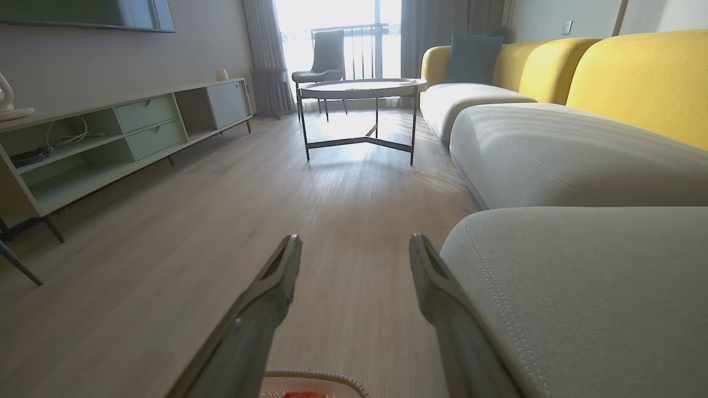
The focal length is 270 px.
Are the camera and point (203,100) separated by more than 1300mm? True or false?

True.

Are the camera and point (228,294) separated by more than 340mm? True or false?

True.

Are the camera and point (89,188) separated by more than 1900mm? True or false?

False.

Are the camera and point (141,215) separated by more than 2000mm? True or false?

False.

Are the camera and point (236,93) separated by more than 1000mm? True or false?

True.

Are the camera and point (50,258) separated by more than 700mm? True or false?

True.

